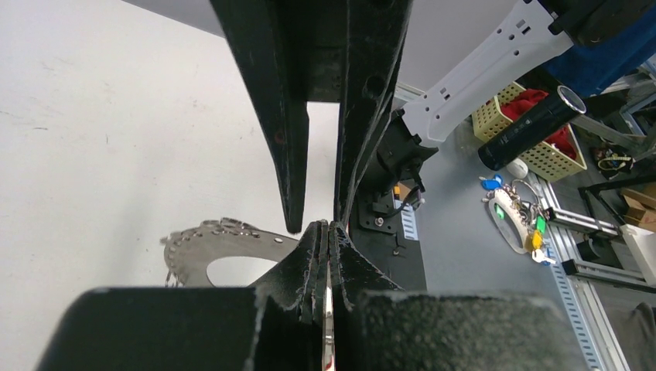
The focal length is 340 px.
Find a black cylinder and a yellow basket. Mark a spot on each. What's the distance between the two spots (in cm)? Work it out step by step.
Black cylinder: at (561, 106), depth ≈ 63.4 cm
Yellow basket: at (548, 161), depth ≈ 81.2 cm
Offset in the image plane ≈ 12.8 cm
Depth offset = 81.2 − 63.4 = 17.8 cm
Distance = √(offset in the image plane² + depth offset²) = √(12.8² + 17.8²) = 21.9 cm
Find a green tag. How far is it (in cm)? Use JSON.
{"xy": [541, 224], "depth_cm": 73.4}
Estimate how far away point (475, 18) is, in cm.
66.5
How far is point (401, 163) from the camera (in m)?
0.506
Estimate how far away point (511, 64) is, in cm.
37.6
